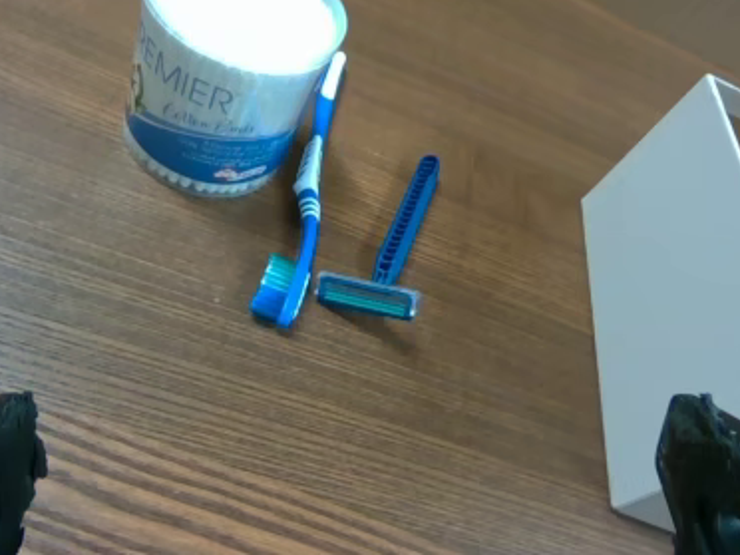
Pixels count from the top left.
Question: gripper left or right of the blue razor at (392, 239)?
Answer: left

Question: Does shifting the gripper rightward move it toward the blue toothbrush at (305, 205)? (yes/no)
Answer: no

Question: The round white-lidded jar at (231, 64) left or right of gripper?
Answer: left

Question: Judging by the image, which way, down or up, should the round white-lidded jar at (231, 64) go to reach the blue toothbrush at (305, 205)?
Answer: down

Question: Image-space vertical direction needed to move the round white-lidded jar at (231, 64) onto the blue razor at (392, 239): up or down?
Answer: down

